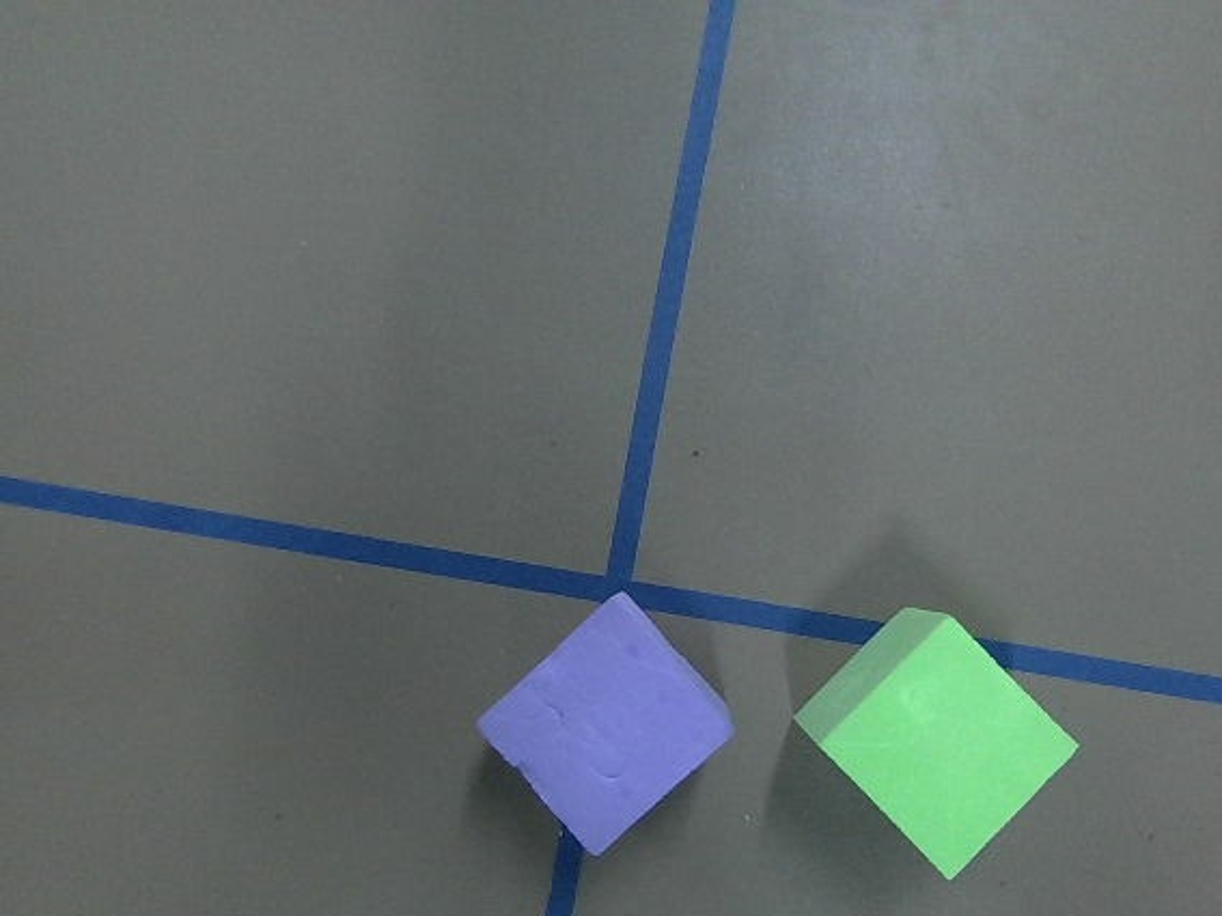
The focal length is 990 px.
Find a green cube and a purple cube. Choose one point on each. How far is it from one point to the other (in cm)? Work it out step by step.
Green cube: at (921, 716), depth ≈ 31.8 cm
Purple cube: at (611, 720), depth ≈ 31.8 cm
Difference across the image ≈ 9.9 cm
Depth difference = 31.8 - 31.8 = 0.0 cm
Total distance = √(difference across the image² + depth difference²) = √(9.9² + 0.0²) = 9.9 cm
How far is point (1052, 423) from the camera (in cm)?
38.4
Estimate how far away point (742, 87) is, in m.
0.389
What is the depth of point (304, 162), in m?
0.384
